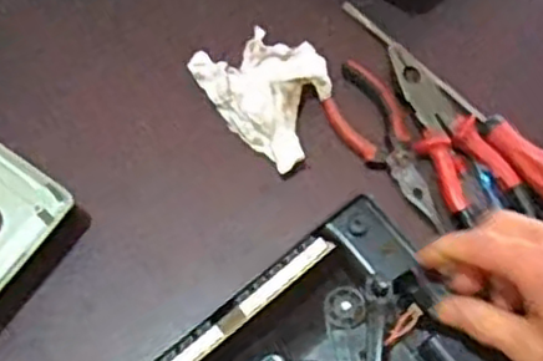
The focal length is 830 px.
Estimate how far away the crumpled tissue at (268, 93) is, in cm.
62.3
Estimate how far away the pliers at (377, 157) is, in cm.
61.5
